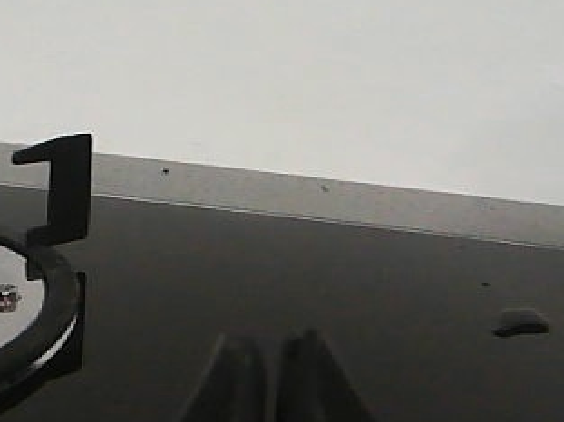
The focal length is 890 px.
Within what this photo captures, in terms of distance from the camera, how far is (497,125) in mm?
572

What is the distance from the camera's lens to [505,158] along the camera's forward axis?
57.9 centimetres

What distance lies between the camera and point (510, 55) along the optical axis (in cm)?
55.5

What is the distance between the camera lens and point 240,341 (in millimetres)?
371

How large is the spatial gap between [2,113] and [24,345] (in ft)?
1.00

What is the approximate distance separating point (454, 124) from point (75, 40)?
0.827 ft

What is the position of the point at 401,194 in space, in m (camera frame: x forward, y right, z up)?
(0.577, 0.077, 0.011)

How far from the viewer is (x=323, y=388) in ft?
0.32

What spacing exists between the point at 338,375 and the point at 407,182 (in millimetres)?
498

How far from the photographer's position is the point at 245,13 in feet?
1.83

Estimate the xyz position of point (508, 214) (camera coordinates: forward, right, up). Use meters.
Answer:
(0.561, 0.141, -0.002)

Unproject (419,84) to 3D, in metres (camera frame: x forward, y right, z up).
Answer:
(0.567, 0.088, 0.081)

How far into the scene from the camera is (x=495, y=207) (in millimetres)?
571

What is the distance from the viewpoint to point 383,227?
520 millimetres

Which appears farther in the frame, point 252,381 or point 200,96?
point 200,96

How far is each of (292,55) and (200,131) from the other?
0.08 m

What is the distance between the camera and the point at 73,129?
0.60 metres

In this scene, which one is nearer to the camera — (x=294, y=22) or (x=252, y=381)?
(x=252, y=381)

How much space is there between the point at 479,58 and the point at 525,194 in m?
0.10

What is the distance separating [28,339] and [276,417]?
0.25 metres
